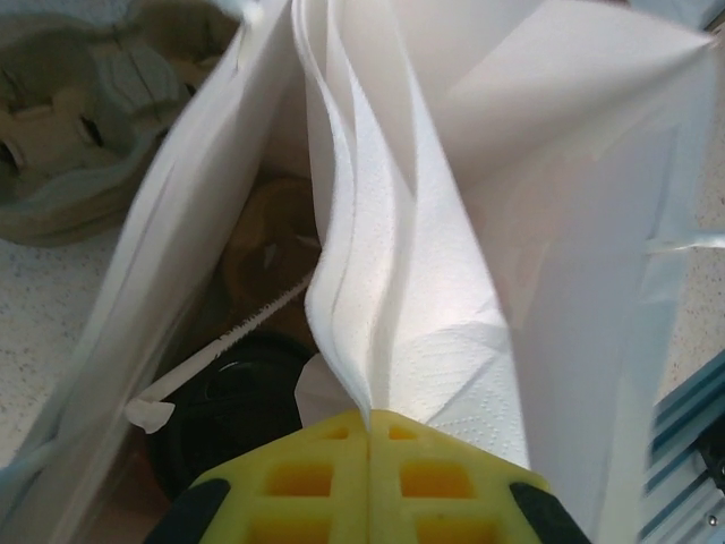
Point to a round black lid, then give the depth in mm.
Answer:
[227, 415], 194 mm

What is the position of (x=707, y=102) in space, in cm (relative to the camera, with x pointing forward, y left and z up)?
(11.6, -9.2, 4.5)

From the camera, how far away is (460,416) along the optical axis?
10.0 centimetres

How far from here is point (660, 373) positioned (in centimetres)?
9.7

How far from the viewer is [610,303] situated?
115 millimetres

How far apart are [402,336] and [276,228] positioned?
0.239m

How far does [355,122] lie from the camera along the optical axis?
3.50 inches

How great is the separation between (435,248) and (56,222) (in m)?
0.210

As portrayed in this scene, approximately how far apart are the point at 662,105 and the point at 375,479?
12.9 centimetres

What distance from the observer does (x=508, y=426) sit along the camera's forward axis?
10.1 centimetres

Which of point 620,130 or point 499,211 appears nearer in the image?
point 620,130

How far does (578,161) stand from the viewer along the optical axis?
152 mm

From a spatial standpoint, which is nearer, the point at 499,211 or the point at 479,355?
the point at 479,355

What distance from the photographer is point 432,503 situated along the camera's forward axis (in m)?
0.058

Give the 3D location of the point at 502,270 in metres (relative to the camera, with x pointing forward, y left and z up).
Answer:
(0.171, -0.054, 0.000)

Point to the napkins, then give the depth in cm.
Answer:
[419,272], 10.1 cm

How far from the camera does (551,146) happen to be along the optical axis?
170mm

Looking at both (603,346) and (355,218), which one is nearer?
(355,218)

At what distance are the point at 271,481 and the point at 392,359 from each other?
4.0 cm
